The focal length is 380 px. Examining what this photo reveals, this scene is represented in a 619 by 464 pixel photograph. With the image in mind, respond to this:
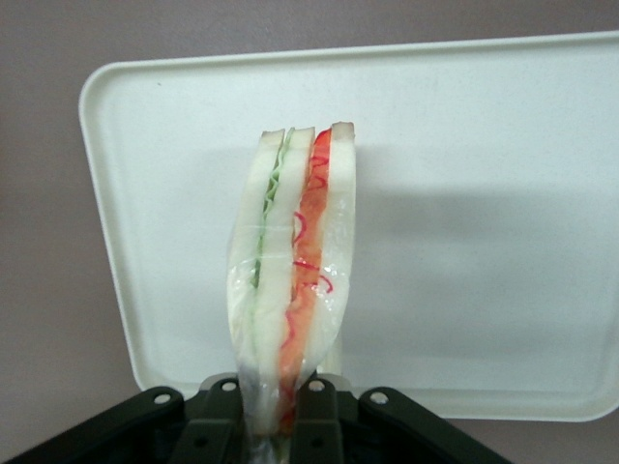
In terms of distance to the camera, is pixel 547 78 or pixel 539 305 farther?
pixel 539 305

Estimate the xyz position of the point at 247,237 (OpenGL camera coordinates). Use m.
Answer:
(-0.025, 0.000, -0.146)

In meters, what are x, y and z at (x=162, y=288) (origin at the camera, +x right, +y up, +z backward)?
(-0.118, -0.040, -0.294)

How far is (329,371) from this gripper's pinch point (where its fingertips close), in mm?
33

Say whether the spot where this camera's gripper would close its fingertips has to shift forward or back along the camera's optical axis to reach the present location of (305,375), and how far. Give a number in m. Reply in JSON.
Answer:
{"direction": "back", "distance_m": 0.041}

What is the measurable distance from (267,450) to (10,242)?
304 millimetres

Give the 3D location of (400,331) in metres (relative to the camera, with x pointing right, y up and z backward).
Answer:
(0.067, -0.071, -0.285)

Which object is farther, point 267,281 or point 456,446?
point 267,281

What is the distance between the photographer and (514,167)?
242 mm

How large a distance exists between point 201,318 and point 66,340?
0.420ft

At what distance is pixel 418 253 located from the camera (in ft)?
0.87

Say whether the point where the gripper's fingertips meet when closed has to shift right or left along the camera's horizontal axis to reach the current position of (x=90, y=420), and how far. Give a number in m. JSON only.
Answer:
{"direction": "left", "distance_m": 0.047}

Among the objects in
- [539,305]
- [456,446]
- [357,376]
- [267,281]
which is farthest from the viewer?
[357,376]

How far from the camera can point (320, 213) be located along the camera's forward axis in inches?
5.84

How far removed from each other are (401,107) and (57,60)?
234mm

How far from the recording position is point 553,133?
0.23m

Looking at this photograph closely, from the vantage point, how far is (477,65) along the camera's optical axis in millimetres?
228

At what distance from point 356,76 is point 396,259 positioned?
126 millimetres

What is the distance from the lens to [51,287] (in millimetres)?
306

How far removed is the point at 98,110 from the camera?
10.08 inches

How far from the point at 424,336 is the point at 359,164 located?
0.14 meters

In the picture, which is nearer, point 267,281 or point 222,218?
point 267,281

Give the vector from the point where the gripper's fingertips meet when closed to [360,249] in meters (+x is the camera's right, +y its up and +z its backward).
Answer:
(0.047, 0.043, -0.105)

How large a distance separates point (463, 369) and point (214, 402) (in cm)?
23.8

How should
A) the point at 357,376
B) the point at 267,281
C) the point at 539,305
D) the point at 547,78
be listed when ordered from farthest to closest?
1. the point at 357,376
2. the point at 539,305
3. the point at 547,78
4. the point at 267,281

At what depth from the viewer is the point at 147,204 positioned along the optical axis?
0.900 feet

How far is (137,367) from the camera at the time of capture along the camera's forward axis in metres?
0.31
